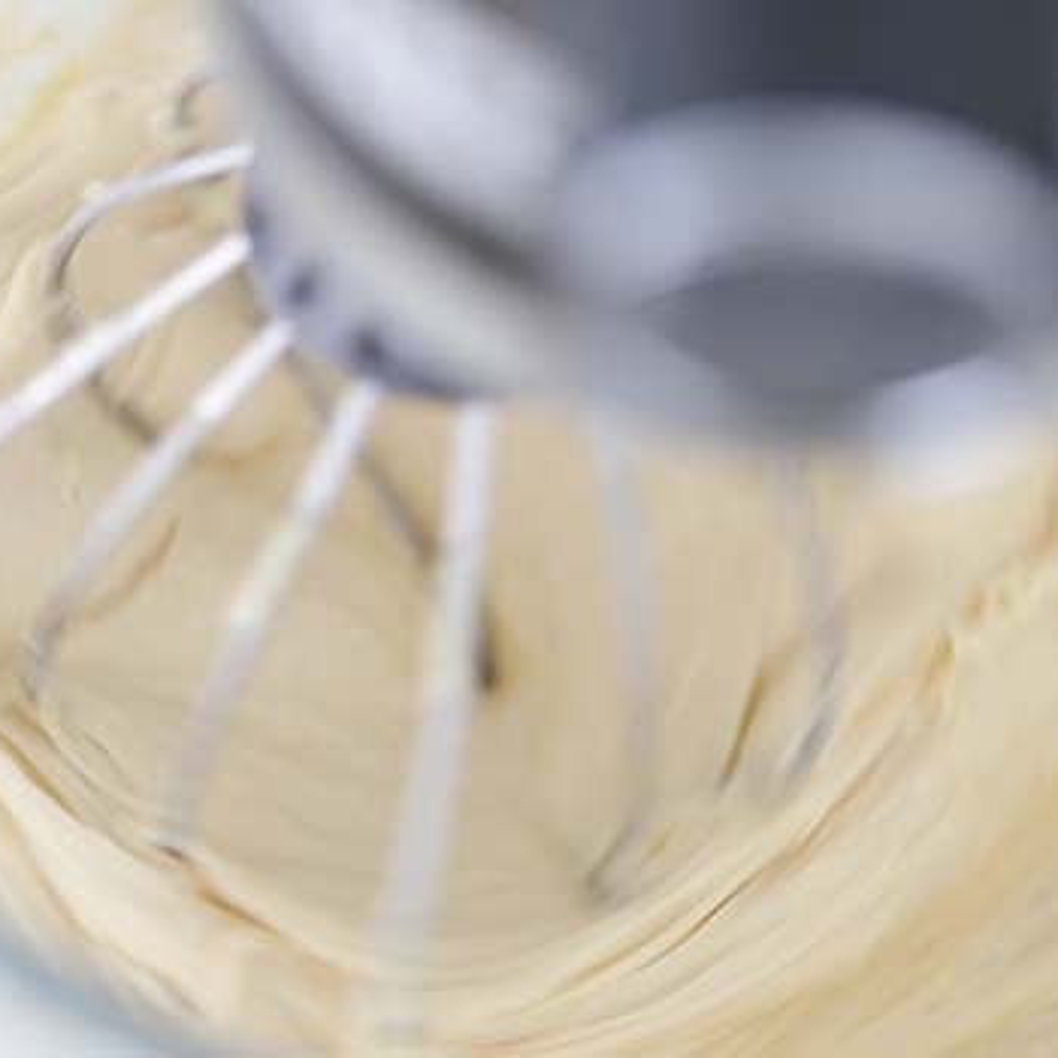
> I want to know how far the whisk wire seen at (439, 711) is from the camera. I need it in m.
0.455
